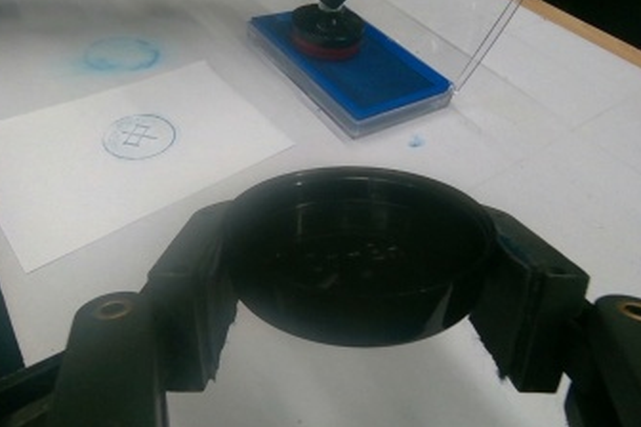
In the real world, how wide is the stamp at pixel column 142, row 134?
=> Approximately 3.8 centimeters.
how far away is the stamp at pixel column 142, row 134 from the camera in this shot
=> Around 23.7 centimeters.
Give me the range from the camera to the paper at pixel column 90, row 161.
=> About 21.9 centimeters from the camera.
